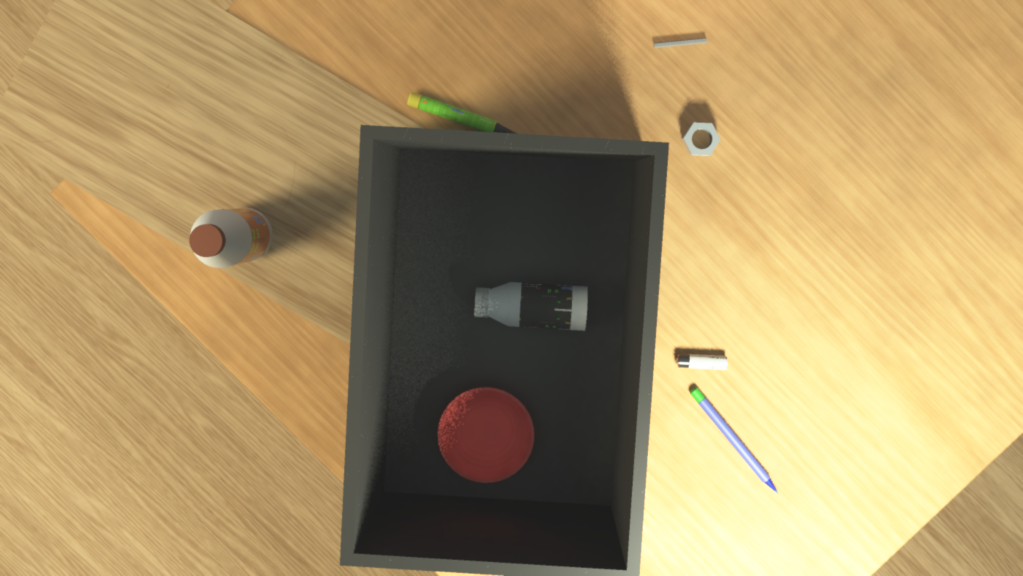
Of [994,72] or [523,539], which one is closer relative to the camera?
[523,539]

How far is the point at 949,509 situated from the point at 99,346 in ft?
4.550

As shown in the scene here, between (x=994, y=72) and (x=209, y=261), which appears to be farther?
(x=994, y=72)

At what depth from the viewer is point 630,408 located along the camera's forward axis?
3.595 feet

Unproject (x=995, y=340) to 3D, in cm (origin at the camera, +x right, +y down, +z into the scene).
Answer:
(49.9, 5.4, 124.4)

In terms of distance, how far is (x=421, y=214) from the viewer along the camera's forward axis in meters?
1.239

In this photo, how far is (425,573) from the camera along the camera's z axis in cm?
195.5

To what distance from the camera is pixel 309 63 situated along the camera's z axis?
4.040ft

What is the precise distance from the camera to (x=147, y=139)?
1.241 m

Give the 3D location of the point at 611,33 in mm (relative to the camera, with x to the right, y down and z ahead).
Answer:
(102, -258, 1226)

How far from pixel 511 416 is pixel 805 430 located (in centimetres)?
30.7

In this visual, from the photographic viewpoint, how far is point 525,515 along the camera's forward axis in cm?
120.0

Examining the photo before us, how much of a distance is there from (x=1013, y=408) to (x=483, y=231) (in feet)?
1.895

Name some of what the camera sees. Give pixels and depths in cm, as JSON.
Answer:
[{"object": "nut", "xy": [711, 133], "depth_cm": 121.5}, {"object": "bowl", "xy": [486, 435], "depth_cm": 125.2}]

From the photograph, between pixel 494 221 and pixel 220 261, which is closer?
pixel 220 261

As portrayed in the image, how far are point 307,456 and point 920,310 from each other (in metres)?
1.056

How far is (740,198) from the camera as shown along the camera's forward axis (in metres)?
1.237

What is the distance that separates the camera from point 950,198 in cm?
123.3
